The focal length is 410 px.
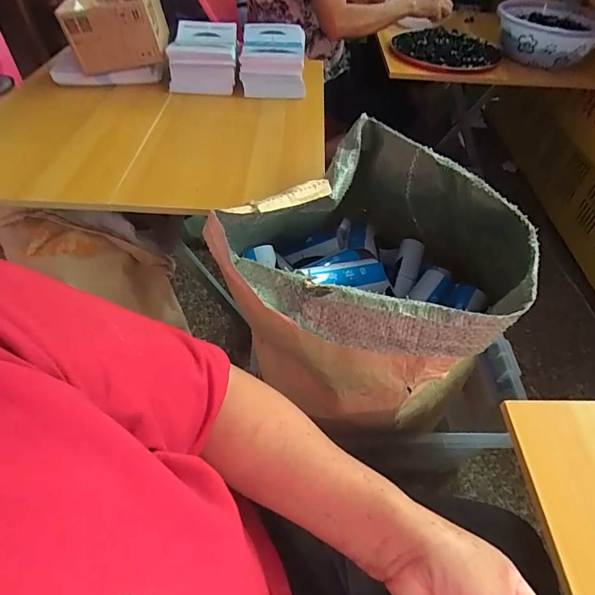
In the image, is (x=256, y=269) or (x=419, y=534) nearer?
(x=419, y=534)

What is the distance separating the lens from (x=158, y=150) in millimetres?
933

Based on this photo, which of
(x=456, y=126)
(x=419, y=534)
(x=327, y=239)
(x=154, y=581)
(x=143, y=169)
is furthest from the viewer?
(x=456, y=126)

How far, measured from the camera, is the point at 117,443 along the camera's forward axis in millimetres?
172

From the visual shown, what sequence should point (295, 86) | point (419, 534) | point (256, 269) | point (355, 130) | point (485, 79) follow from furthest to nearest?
point (485, 79) > point (295, 86) > point (355, 130) > point (256, 269) > point (419, 534)

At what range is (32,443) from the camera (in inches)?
5.95

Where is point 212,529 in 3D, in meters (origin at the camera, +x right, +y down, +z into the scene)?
(-0.038, 0.105, 0.185)

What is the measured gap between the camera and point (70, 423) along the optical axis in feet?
0.534

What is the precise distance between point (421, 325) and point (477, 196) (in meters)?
0.173

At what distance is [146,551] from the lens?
0.522 feet

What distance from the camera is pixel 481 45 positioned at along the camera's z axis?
45.28 inches

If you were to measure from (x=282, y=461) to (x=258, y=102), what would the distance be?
754 mm

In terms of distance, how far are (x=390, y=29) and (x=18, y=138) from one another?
1.036 metres

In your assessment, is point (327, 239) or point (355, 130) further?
point (327, 239)

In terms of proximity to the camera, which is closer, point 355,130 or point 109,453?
point 109,453

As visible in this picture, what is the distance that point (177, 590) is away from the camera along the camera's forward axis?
0.162m

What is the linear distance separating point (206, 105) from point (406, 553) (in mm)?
858

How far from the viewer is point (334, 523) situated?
0.268m

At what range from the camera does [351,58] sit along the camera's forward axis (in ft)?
4.434

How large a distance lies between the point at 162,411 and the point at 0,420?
8.9 centimetres

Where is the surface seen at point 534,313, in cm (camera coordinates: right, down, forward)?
(70.3, 4.8, 118.4)

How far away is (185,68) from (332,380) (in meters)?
0.685

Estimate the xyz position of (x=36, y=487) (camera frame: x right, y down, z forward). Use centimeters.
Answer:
(-9.1, 6.7, 14.6)
